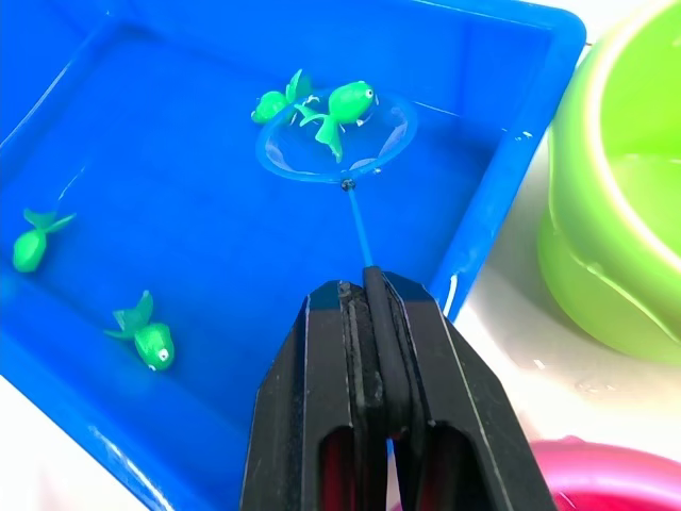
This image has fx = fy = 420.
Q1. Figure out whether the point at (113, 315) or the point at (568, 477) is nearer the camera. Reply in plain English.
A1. Between the point at (568, 477) and the point at (113, 315), the one that comes first in depth is the point at (568, 477).

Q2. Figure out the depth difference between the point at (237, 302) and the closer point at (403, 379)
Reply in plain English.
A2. Relative to the camera, the point at (237, 302) is deeper than the point at (403, 379) by 132 mm.

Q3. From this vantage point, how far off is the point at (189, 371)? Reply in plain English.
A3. The distance between the lens and the point at (189, 371) is 186 mm.

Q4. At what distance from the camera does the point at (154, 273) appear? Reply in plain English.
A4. Measured from the camera, the point at (154, 273) is 208 mm away.

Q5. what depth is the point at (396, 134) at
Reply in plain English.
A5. The distance from the camera to the point at (396, 134) comes out to 189 mm.

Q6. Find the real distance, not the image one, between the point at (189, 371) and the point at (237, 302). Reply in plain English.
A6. The segment joining the point at (189, 371) and the point at (237, 302) has a length of 37 mm.

